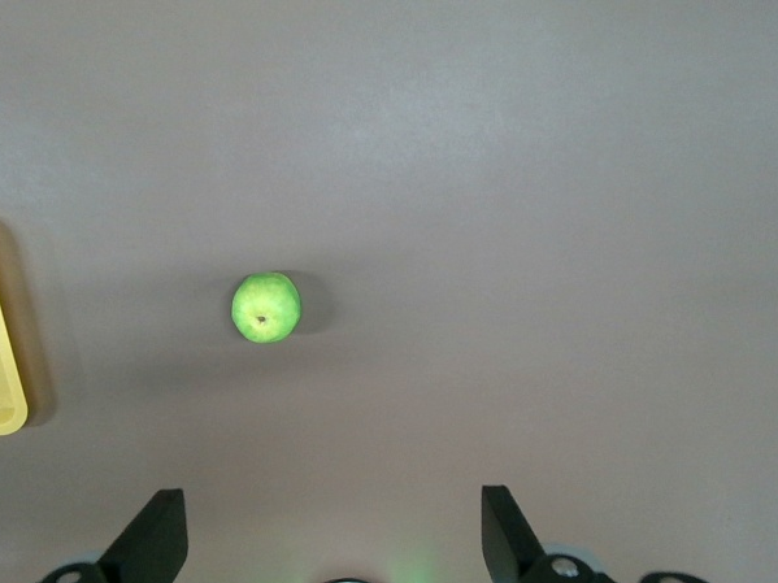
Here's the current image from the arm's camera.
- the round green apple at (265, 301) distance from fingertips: 39.7 centimeters
